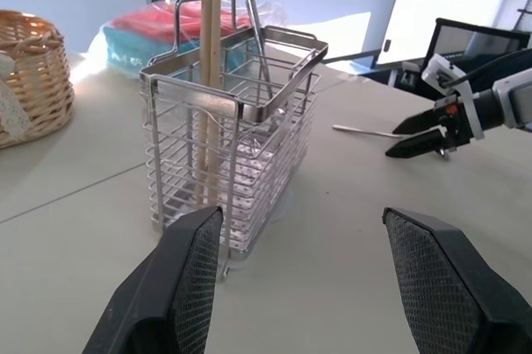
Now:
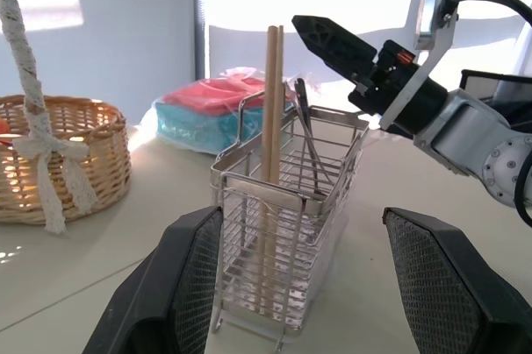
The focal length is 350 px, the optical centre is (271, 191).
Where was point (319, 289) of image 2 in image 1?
[268, 216]
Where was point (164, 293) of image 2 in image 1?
on the gripper
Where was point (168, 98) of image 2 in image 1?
[118, 22]
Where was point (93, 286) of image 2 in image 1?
[26, 213]
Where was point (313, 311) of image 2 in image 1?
[262, 237]
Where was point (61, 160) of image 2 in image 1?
out of view
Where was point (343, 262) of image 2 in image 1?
[297, 193]
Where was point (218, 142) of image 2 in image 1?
hidden
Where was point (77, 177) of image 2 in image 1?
[4, 97]
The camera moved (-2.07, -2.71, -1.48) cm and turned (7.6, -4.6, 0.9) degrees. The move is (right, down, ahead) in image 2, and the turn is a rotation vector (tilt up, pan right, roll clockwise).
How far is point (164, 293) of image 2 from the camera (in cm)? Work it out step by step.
In image 1: it moves with the camera, so can't triangulate
Estimated depth ≈ 6.2 cm
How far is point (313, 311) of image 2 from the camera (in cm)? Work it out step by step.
In image 1: (262, 237)
Lens distortion: small
With the camera's turn undone = (262, 237) rotated by (-7.6, 4.6, -0.9) degrees = (291, 285)
Parallax in y = 285 - 311 = -26 px
Pixels from centre = 285 - 191 = 94 px
Depth = (focal length × move down - pixels from centre × move ahead) / parallax = (350 × (-2.71) - 94 × (-1.48)) / (-26) = (-948.5 - (-139.12)) / (-26) = -809.38 / (-26) = 31.1 cm
